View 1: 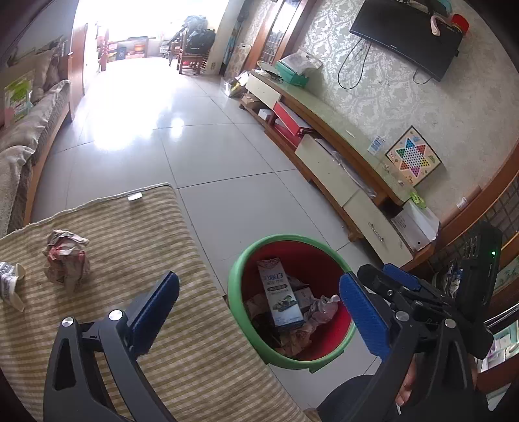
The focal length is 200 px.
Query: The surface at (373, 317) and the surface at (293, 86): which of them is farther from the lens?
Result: surface at (293, 86)
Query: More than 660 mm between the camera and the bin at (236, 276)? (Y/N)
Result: N
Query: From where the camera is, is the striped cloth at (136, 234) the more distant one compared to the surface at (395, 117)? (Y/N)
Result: N
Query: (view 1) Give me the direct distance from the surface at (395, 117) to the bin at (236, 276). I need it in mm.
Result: 1349
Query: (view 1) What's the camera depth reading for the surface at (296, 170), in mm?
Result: 1279
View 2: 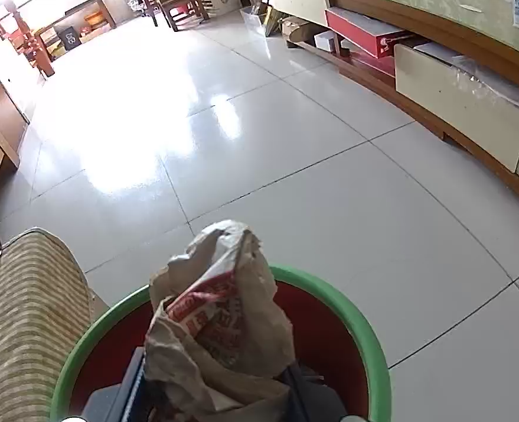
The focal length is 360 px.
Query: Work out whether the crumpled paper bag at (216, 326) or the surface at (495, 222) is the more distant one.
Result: surface at (495, 222)
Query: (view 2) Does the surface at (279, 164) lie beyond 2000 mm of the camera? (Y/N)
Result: N
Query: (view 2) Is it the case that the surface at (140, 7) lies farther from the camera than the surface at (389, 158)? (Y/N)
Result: Y
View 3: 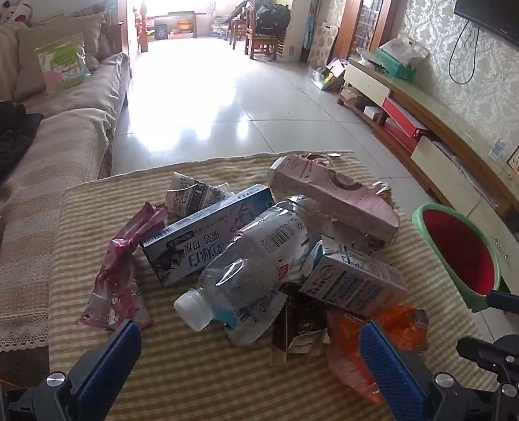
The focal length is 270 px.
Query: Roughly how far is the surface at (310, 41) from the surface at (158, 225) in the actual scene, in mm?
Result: 3140
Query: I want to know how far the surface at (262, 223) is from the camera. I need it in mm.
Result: 246
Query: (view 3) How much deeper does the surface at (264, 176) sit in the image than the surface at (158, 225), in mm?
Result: 157
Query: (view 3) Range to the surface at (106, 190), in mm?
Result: 359
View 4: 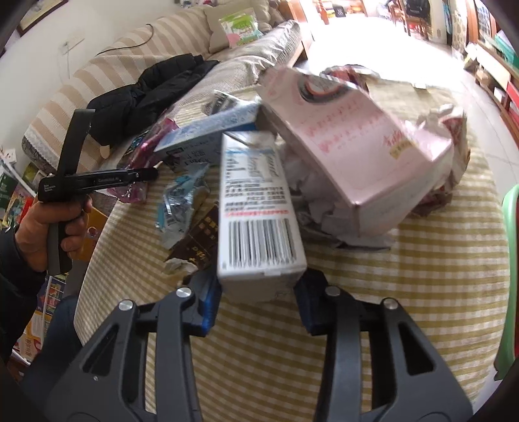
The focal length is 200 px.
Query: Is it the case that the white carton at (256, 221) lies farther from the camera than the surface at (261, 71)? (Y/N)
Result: N
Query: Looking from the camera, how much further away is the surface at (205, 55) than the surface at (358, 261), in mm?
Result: 940
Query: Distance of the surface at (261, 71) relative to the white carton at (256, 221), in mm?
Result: 799
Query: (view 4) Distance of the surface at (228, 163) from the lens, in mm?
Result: 119
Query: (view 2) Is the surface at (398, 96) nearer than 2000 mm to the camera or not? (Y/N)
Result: Y
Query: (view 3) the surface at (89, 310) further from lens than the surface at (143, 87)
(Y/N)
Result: N
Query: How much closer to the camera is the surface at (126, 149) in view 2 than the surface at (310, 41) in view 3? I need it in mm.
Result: 1254
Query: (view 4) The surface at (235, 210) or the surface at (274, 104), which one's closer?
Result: surface at (235, 210)
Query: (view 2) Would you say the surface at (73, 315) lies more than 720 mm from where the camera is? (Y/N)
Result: N
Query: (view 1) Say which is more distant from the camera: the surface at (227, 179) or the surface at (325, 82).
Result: surface at (325, 82)
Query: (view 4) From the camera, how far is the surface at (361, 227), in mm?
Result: 74
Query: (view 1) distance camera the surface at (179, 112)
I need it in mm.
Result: 1310
